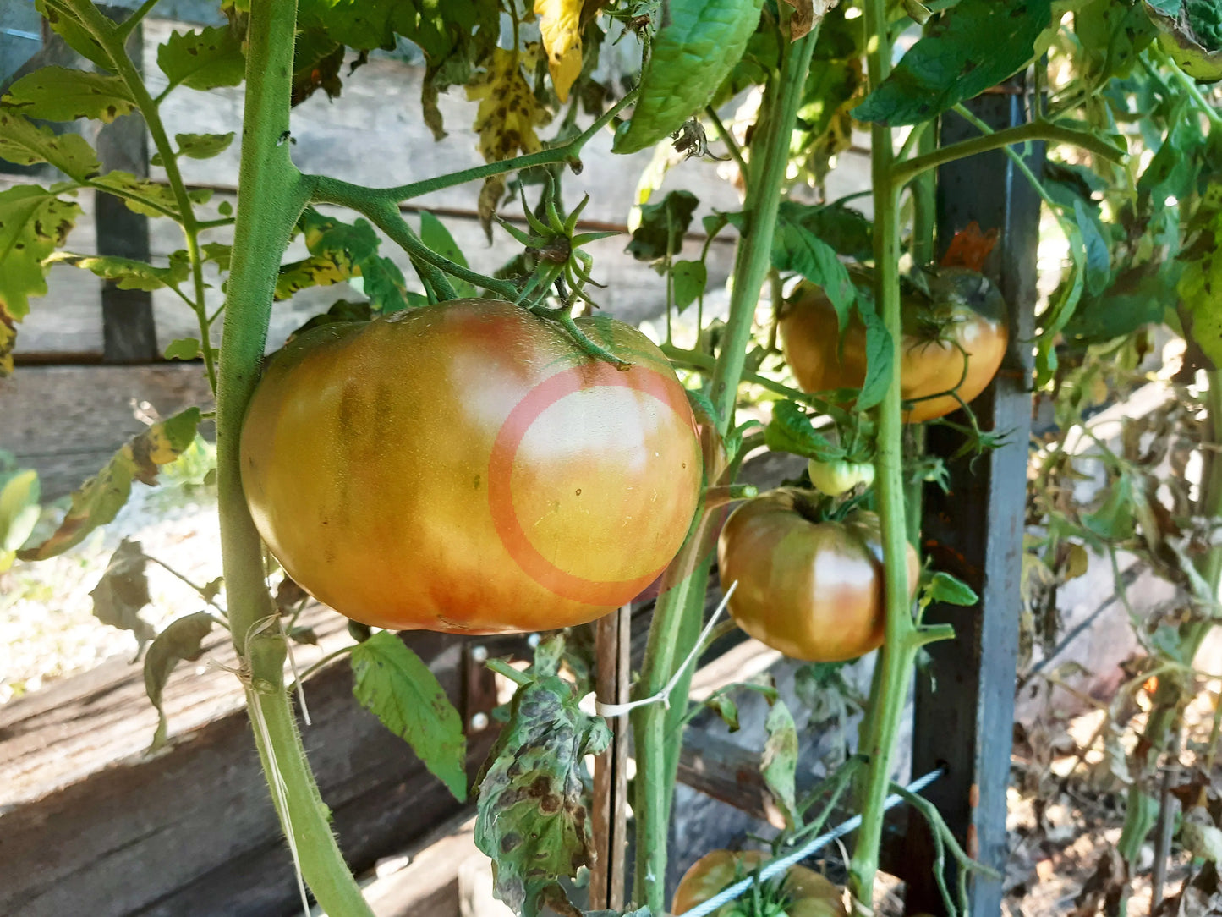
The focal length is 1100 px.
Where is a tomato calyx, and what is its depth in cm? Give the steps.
Position in the image: (560, 266)
Edges: (548, 178), (594, 357)
Span in the image = sqrt((594 - 548)^2 + (357 - 178)^2) = 185 px
Physical span ≈ 4.3 cm
Depth = focal length * physical span / span in the image = 1100 * 4.3 / 185 = 25.6 cm
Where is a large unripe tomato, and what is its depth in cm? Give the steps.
Position in the image: (469, 469)
Edges: (242, 461), (700, 475)
Span in the image = sqrt((700 - 242)^2 + (475 - 461)^2) = 458 px
Physical span ≈ 10.2 cm
Depth = focal length * physical span / span in the image = 1100 * 10.2 / 458 = 24.5 cm
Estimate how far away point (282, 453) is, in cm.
24.4
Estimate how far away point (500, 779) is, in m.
0.31
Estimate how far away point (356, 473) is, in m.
0.24
